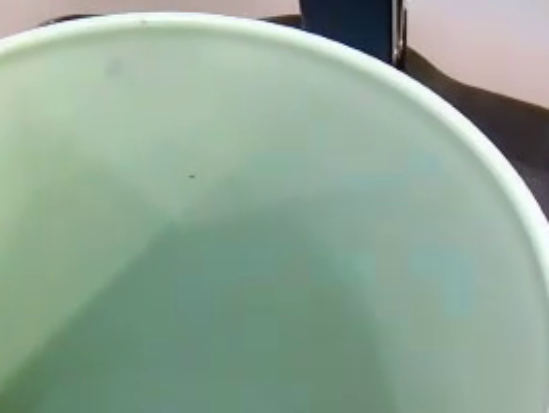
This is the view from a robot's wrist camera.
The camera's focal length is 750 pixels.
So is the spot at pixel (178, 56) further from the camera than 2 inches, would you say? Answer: Yep.
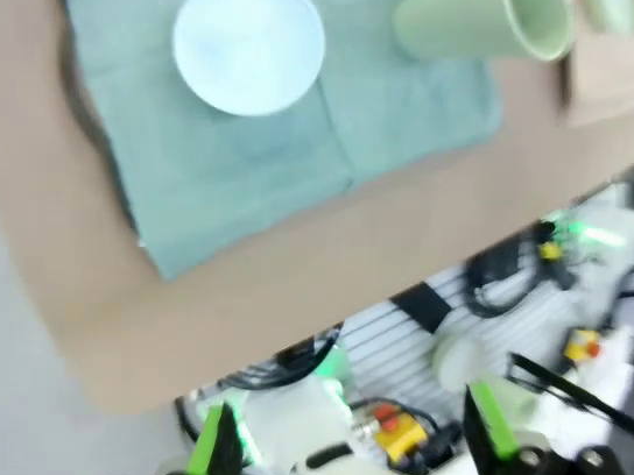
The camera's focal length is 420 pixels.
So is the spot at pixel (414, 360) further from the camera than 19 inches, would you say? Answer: Yep.
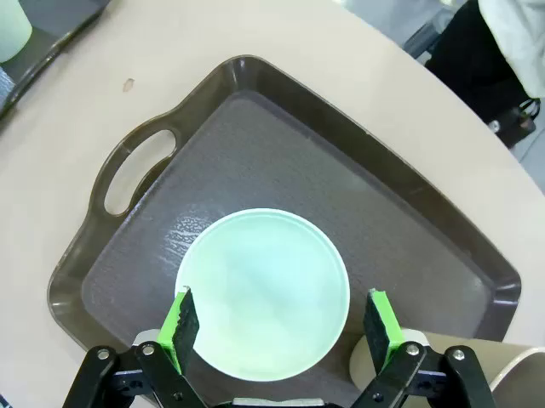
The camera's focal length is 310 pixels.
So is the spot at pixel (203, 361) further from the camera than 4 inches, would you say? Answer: Yep.
